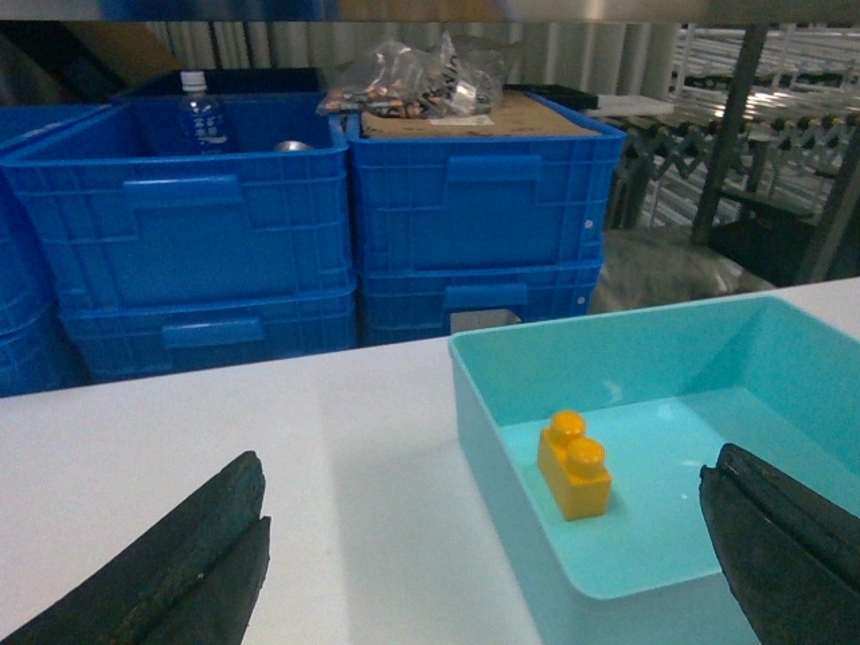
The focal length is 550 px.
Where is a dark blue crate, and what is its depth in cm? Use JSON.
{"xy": [148, 225], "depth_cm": 53.6}
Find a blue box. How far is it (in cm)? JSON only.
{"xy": [470, 202], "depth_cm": 63.1}
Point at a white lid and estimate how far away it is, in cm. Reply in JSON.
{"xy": [192, 79], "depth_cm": 77.5}
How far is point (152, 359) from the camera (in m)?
0.61
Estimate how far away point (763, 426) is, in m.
0.49
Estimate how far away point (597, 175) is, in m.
0.64
